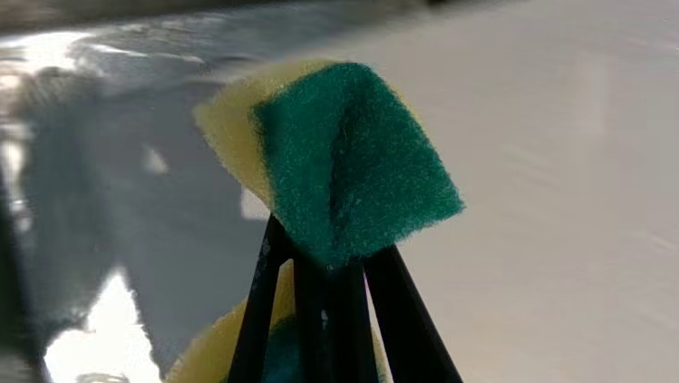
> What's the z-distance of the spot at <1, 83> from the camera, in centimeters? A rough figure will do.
53 centimeters
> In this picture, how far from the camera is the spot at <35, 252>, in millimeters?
504 millimeters
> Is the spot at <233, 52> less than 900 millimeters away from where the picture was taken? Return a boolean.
True
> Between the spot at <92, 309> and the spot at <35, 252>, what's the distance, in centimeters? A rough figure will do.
7 centimeters
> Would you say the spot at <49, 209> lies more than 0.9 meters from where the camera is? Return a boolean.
False
